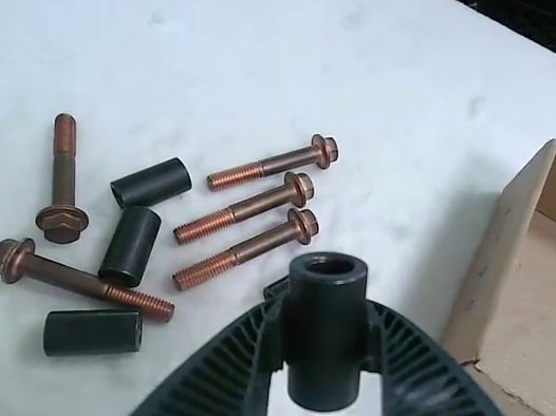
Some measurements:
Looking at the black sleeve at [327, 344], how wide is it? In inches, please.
0.9 inches
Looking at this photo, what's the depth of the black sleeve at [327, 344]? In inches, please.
4.8 inches
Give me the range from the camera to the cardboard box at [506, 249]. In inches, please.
9.6 inches
